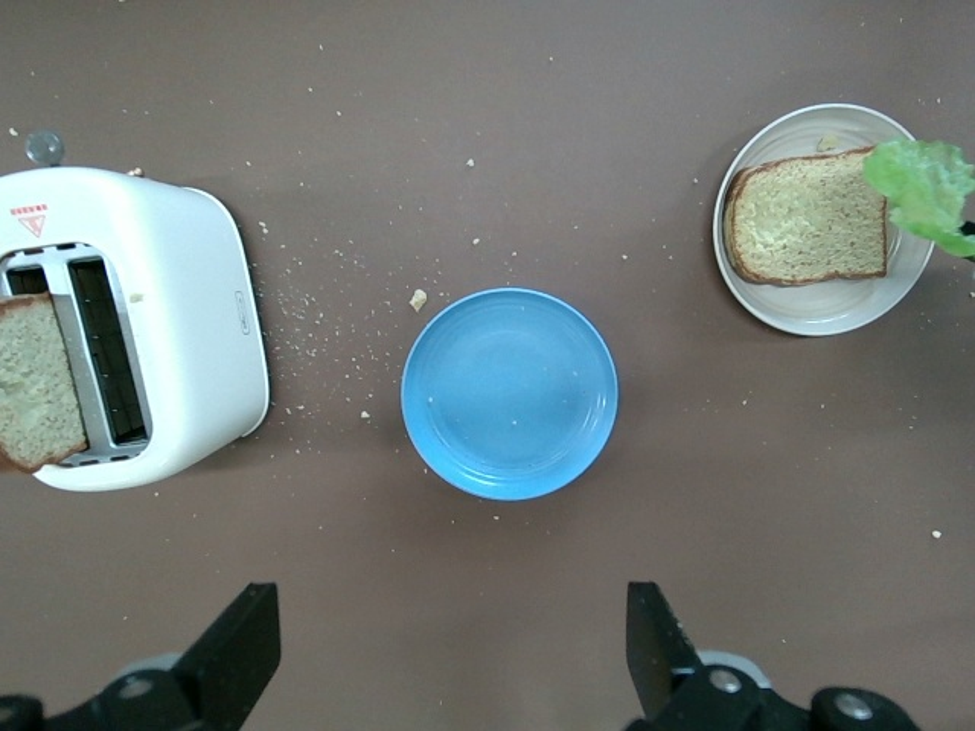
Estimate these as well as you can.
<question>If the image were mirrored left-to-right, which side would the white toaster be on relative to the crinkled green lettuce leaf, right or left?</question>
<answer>right</answer>
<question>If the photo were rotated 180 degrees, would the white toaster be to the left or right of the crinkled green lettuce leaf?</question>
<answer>right</answer>
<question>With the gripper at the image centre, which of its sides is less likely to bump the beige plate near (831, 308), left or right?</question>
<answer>left</answer>
